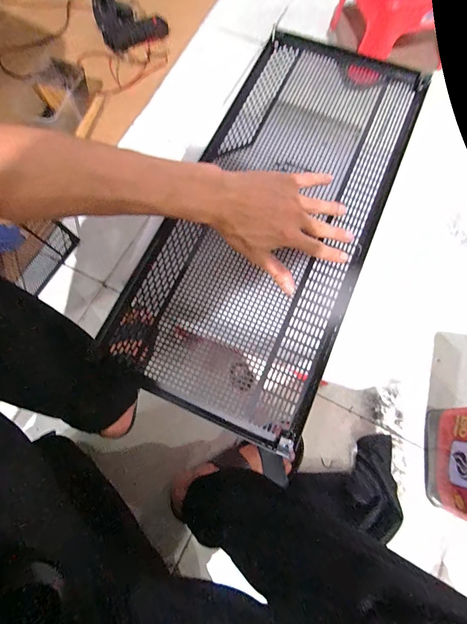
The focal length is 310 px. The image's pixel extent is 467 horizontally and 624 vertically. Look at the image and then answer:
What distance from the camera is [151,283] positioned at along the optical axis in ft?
1.20

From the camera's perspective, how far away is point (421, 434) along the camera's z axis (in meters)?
0.58

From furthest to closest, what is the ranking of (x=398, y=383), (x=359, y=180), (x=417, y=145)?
(x=417, y=145)
(x=398, y=383)
(x=359, y=180)

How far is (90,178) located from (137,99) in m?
0.76

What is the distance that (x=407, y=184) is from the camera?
68.3 cm

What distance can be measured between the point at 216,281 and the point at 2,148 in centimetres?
22.0

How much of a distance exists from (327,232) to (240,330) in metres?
0.15

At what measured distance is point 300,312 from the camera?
0.35 m

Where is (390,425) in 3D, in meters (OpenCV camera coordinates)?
(0.295, 0.213, 0.584)

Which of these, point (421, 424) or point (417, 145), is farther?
point (417, 145)

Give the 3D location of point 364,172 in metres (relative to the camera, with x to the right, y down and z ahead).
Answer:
(0.168, -0.180, 0.401)

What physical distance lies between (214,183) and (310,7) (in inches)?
38.72

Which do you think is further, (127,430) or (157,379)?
(127,430)

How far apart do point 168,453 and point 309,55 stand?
69.0 centimetres

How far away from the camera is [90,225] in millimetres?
740

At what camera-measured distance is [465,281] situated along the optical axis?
0.66m

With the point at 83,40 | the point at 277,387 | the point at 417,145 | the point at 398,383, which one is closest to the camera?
the point at 277,387

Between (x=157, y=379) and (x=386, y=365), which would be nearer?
(x=157, y=379)

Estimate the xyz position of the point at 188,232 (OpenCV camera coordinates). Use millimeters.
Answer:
(-56, -98, 385)

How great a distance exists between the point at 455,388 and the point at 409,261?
0.27 metres

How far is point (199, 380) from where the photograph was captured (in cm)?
33.6

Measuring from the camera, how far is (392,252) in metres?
0.66

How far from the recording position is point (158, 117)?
835mm
